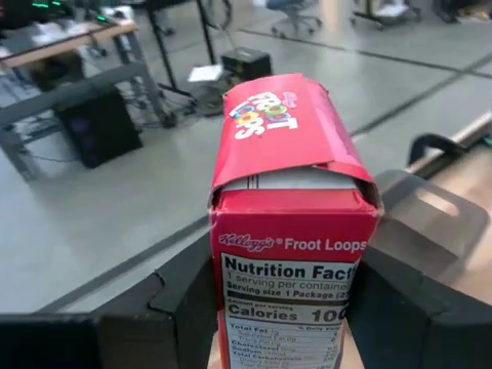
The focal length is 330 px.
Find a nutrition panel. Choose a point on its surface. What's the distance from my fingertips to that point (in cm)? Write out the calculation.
Where the fingertips would meet: pixel (278, 246), depth ≈ 11.0 cm
Nutrition panel: pixel (230, 309), depth ≈ 9.0 cm
Ahead = object depth - fingertip depth = 9.0 - 11.0 = -2.0 cm
Right of the fingertips ≈ -1.5 cm
Down from the fingertips ≈ 1.4 cm
Straight-line distance = sqrt(ahead^2 + right^2 + down^2) = sqrt((-2.0)^2 + (-1.5)^2 + 1.4^2) = 2.9 cm
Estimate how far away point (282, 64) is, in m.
3.475
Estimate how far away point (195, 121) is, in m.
2.789
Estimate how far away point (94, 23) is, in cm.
237.5
